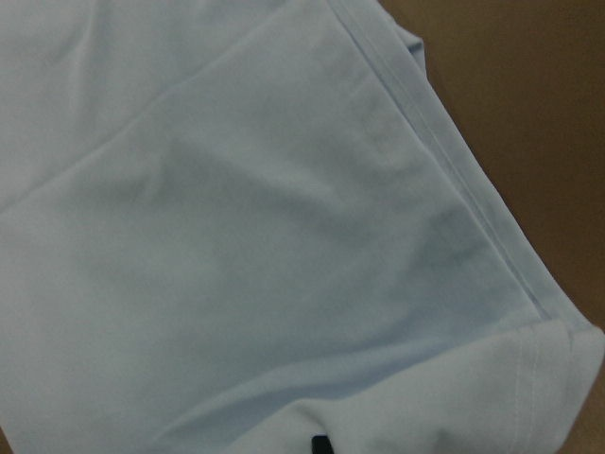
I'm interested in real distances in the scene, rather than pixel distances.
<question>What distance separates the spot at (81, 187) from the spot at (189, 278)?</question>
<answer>0.094 m</answer>
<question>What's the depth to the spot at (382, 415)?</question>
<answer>0.193 m</answer>
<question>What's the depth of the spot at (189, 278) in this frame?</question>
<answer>0.265 m</answer>
